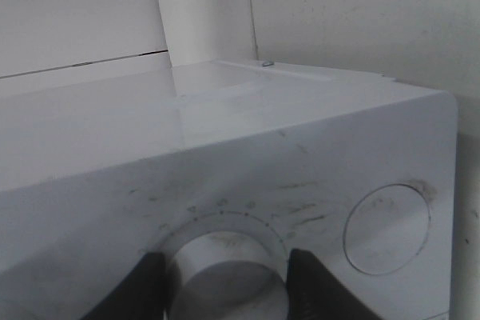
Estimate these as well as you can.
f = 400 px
Please report the up or down distance, in the wrist camera image, between the gripper's pointing line and the flat round button. up 0.003 m
Do we move right or left to line up with the flat round button? right
From the camera, how far is the flat round button? 0.144 m
